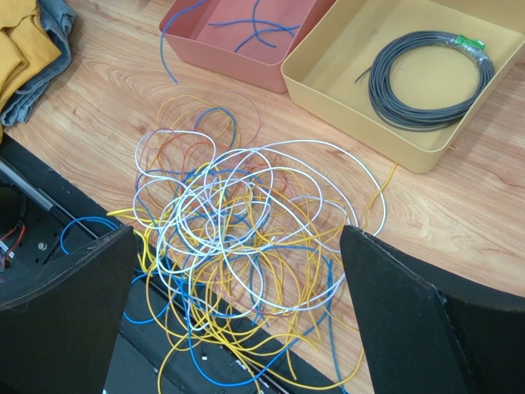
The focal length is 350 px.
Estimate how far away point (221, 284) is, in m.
0.386
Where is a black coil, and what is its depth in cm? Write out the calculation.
Pixel: (414, 119)
Edge pixels: (386, 45), (466, 112)
Size in the image = sqrt((466 - 386)^2 + (112 - 45)^2) = 104 px
Real size ≈ 11.6 cm
Depth = focal length * real size / size in the image = 350 * 11.6 / 104 = 39.0 cm
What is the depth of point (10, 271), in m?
0.471
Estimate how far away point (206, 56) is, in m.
0.442
